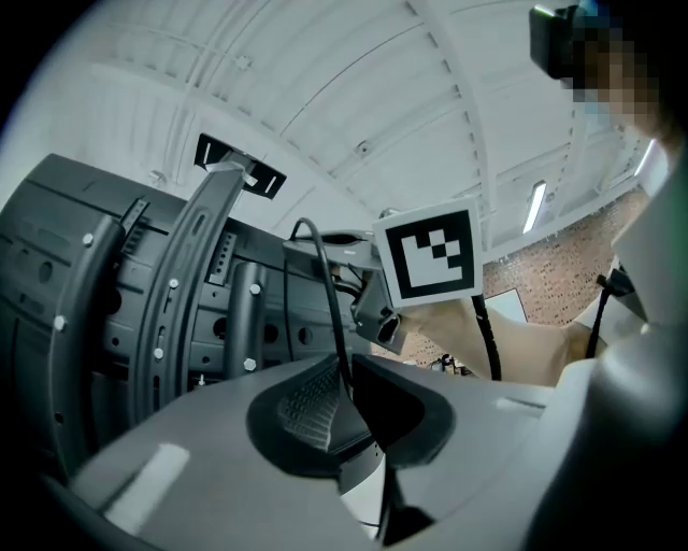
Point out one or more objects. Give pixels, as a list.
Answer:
- screen [65,313]
- cable [332,301]

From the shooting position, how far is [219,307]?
19.6cm

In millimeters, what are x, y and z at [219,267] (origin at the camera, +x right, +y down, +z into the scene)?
(-225, -16, 258)

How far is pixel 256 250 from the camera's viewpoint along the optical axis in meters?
0.37

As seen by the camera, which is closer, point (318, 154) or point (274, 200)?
point (318, 154)

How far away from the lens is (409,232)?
3.58 inches

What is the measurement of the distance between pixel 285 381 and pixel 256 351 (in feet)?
0.42

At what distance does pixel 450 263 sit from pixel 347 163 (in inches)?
65.89

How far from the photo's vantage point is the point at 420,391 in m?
0.06

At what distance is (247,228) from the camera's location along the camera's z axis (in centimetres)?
39.3

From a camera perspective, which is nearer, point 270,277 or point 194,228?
point 194,228

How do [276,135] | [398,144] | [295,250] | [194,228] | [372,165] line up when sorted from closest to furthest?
1. [295,250]
2. [194,228]
3. [276,135]
4. [398,144]
5. [372,165]

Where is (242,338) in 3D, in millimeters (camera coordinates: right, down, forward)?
(-114, 72, 163)

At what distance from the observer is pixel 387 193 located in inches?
67.70

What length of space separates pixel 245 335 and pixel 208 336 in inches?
2.52

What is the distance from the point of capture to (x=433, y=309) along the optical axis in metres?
0.14

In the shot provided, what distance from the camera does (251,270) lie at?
0.20 meters

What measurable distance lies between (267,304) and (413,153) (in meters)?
1.79
